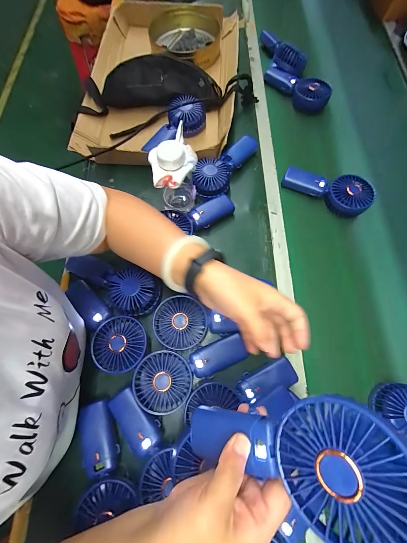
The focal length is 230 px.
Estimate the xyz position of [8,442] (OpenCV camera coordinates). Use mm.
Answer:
(-165, 145, 197)

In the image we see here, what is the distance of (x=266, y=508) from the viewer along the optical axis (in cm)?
18.0

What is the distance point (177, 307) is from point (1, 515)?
278 mm

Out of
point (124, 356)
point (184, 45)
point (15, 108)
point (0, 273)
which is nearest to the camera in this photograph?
point (0, 273)

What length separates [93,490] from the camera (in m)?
0.311

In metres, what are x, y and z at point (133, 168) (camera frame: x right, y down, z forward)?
(-0.157, -0.231, 0.525)

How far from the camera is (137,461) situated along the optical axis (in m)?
0.364

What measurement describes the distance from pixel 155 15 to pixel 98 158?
0.455m

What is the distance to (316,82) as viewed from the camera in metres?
0.569

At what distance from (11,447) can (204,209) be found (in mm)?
406

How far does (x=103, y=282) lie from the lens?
0.412 metres

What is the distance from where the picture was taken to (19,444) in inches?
8.01

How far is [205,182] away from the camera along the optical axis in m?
0.468

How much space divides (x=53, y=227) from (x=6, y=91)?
1.875 metres

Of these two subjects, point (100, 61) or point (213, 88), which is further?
point (100, 61)

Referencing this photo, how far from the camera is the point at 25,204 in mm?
230

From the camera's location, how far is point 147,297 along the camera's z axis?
1.290ft

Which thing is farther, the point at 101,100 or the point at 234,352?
the point at 101,100

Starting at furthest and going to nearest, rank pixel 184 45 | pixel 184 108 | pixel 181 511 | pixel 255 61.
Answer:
pixel 255 61 → pixel 184 45 → pixel 184 108 → pixel 181 511

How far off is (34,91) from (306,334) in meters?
1.951

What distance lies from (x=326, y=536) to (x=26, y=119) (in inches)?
81.11

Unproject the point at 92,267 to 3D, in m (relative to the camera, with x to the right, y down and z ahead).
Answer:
(-0.203, -0.008, 0.427)

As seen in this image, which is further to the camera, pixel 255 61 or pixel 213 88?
pixel 255 61
